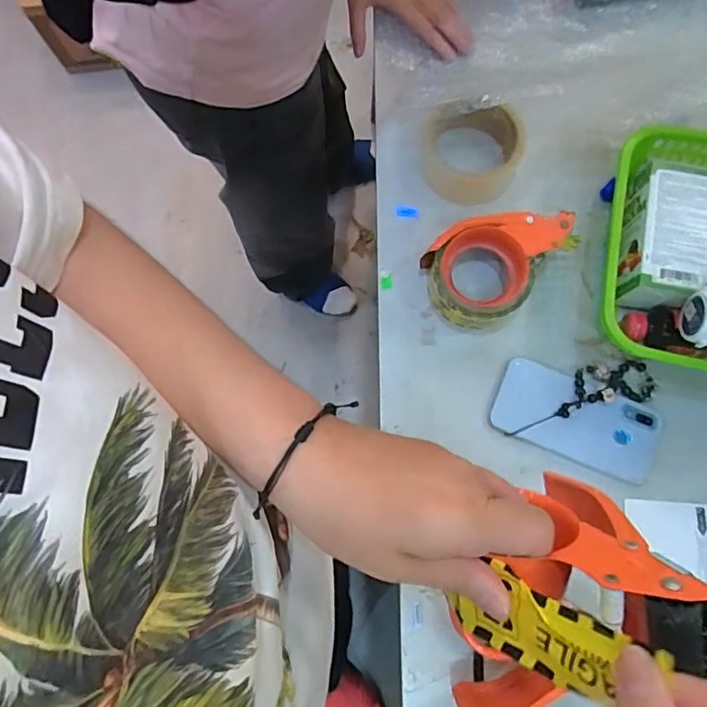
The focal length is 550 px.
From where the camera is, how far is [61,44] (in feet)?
4.34

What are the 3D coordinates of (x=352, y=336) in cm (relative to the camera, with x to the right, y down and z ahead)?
(-0.2, -4.1, 129.8)

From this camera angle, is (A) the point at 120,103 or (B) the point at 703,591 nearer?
(B) the point at 703,591

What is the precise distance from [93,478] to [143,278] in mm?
150

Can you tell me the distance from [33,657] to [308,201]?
699 mm

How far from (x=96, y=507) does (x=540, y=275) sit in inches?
19.61

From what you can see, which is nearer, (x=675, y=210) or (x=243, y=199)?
(x=675, y=210)

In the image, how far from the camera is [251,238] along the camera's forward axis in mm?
917

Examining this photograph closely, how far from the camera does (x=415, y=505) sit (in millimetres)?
238

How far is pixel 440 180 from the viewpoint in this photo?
57.3 centimetres

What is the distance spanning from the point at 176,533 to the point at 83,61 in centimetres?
152.1

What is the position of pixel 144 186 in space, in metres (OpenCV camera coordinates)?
(-0.656, -0.525, 1.722)

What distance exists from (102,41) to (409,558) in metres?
0.50

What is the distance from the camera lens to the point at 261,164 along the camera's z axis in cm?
65.1

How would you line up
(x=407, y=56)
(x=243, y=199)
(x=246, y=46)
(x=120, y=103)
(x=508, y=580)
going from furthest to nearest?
(x=120, y=103) > (x=243, y=199) > (x=407, y=56) > (x=246, y=46) > (x=508, y=580)

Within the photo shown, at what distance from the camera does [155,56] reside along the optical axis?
483 mm

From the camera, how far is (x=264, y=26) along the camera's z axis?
0.46 metres

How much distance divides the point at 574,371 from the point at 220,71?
43.4cm

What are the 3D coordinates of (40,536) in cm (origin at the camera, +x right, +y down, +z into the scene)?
(-9.0, 5.3, 15.7)

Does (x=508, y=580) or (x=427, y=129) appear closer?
(x=508, y=580)

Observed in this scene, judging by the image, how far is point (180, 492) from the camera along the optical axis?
0.685 feet

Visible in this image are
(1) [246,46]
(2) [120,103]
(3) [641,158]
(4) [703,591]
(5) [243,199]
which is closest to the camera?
(4) [703,591]

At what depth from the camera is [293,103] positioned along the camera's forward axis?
0.56 metres
